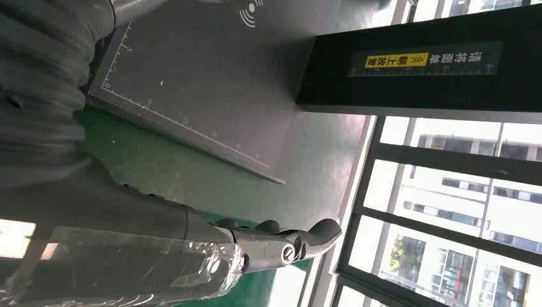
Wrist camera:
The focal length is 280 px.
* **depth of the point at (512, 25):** 36.7 centimeters.
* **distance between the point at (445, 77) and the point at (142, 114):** 41.7 centimeters.
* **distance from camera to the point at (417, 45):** 43.8 centimeters.
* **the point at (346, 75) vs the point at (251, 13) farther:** The point at (346, 75).
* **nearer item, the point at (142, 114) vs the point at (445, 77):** The point at (142, 114).
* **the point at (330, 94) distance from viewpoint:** 51.4 centimeters.
